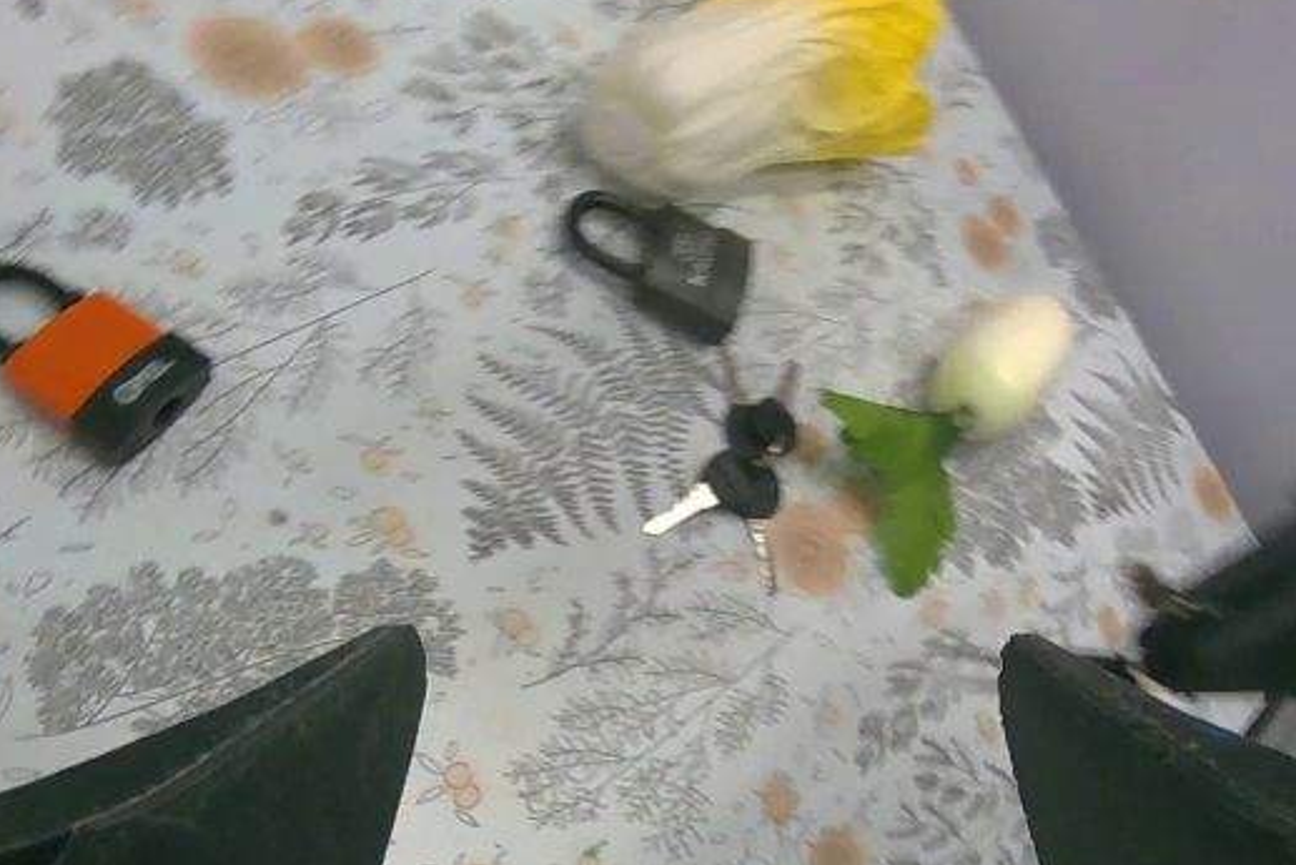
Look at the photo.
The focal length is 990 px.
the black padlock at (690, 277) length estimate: 8.7 cm
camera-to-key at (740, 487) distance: 44.2 cm
